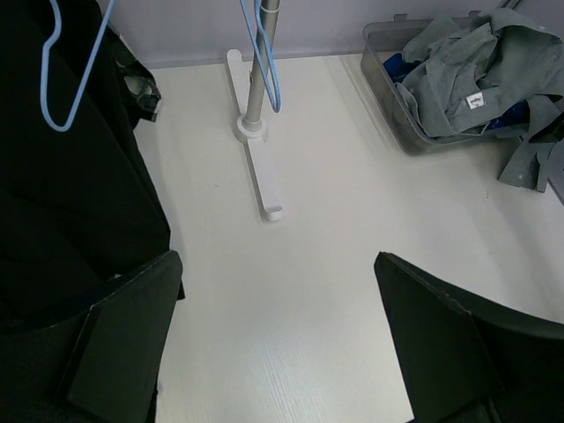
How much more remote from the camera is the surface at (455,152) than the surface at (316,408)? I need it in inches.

10.0

